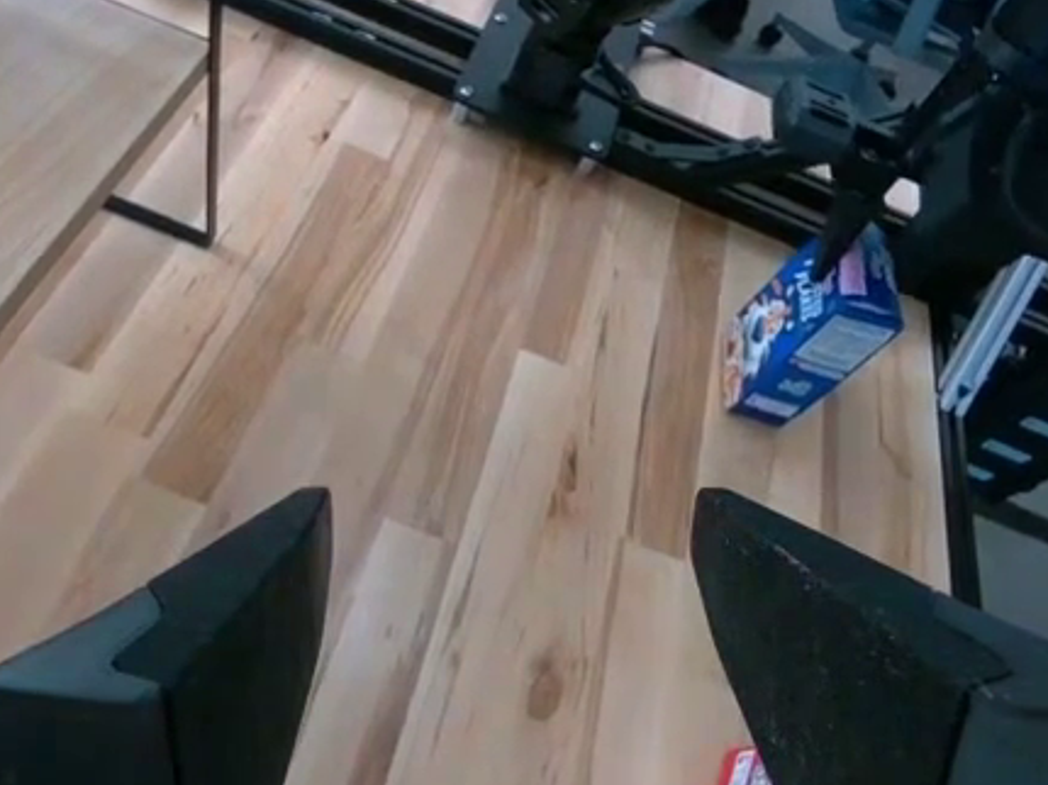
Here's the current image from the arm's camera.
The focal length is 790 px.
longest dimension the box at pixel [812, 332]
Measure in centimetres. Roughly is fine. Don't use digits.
Fourteen centimetres
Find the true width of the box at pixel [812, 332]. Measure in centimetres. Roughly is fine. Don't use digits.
Eight centimetres
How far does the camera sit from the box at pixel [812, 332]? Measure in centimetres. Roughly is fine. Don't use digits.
Forty-six centimetres
